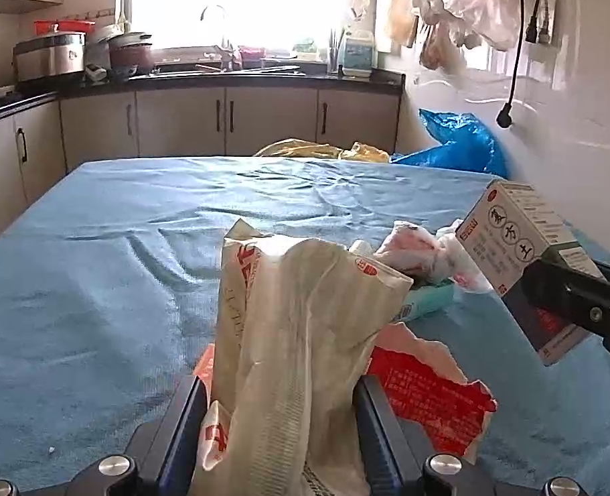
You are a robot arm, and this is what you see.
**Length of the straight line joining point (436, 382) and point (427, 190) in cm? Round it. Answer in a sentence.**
That's roughly 41 centimetres.

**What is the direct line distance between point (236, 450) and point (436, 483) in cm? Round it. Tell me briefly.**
Estimated: 4 centimetres.

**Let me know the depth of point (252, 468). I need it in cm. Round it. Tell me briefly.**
Estimated at 8 centimetres.

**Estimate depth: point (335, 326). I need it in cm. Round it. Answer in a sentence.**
It's about 12 centimetres away.

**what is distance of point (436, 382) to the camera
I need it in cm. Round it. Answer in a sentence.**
Point (436, 382) sits about 18 centimetres away.

